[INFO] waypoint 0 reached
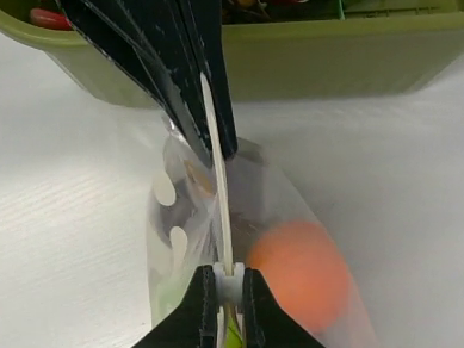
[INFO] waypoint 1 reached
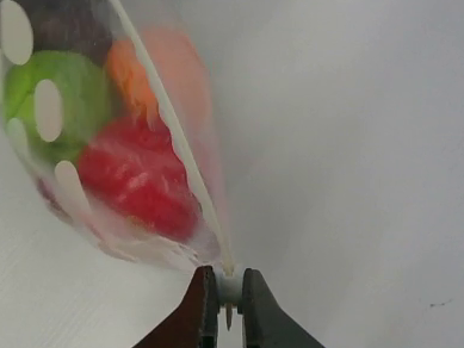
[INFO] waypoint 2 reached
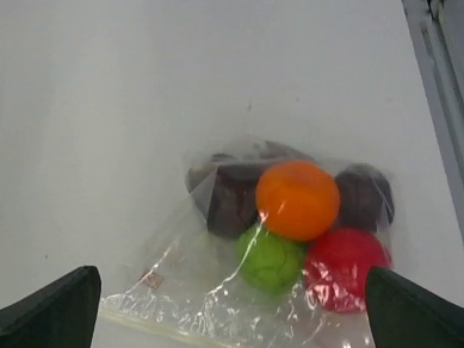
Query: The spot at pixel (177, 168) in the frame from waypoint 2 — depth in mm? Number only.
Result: 537
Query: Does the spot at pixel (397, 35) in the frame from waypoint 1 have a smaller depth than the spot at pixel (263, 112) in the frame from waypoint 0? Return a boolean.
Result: False
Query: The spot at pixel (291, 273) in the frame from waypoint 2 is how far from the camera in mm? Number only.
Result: 421
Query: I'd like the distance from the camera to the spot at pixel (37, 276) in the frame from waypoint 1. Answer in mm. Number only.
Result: 383
